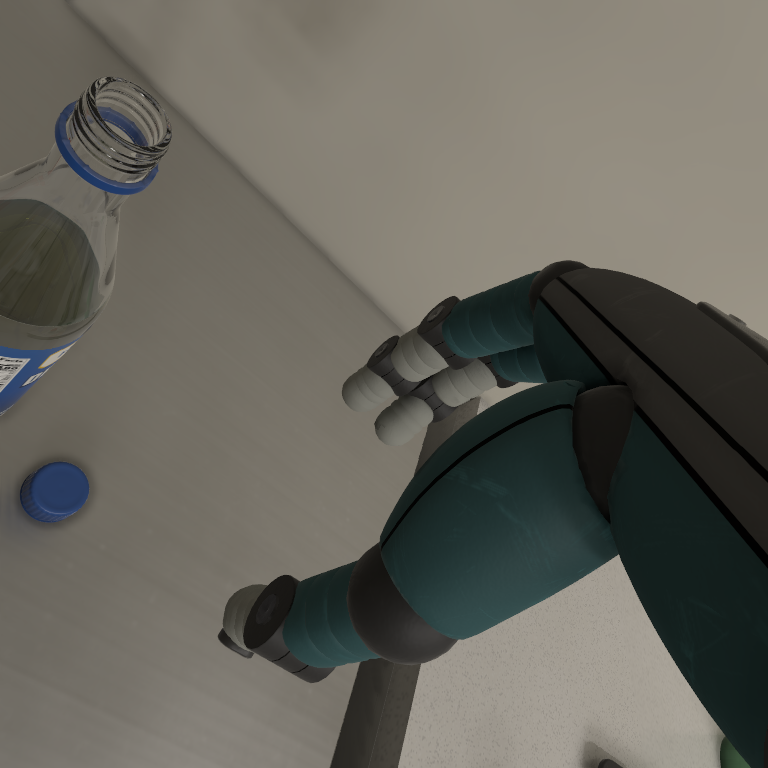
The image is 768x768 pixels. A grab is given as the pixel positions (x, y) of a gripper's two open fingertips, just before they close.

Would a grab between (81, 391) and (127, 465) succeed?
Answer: No

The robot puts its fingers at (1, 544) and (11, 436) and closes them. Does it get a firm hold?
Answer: No

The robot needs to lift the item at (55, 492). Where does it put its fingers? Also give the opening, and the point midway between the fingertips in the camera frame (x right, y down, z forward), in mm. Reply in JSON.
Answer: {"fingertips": [[22, 455], [78, 532]], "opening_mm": 53, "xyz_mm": [-187, 62, 348]}

